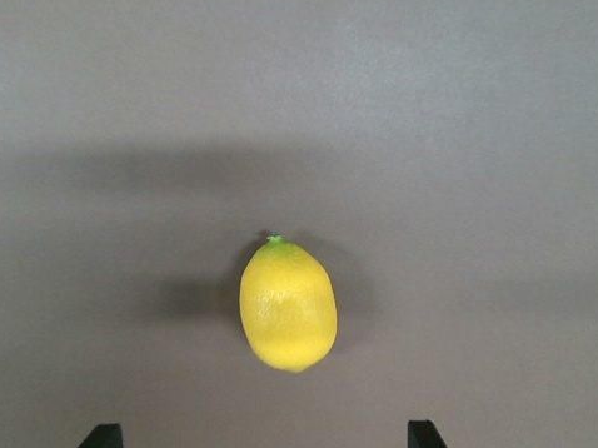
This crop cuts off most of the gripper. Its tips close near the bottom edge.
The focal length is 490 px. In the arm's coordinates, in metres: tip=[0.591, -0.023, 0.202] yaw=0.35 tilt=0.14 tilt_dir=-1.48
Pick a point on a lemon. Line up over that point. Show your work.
Lemon: pixel (288, 309)
Spot straight below the gripper: (287, 289)
Gap right in the picture ≈ 0.001 m
Gap up in the picture ≈ -0.012 m
Picture right, in the arm's axes = (cos(yaw), sin(yaw)) = (cos(0.35), sin(0.35)) = (0.939, 0.343)
Picture up, in the arm's axes = (-sin(yaw), cos(yaw)) = (-0.343, 0.939)
Move = gap right × picture right + gap up × picture up = 0.001 × (0.939, 0.343) + (-0.012) × (-0.343, 0.939) = (0.005, -0.011) m
New position = tip + move = (0.591, -0.023) + (0.005, -0.011) = (0.596, -0.034) m
Length of the move = √(0.005² + (-0.011)²) = 0.012 m
Already lined up (within 0.02 m)? 0.012 < 0.02, so yes
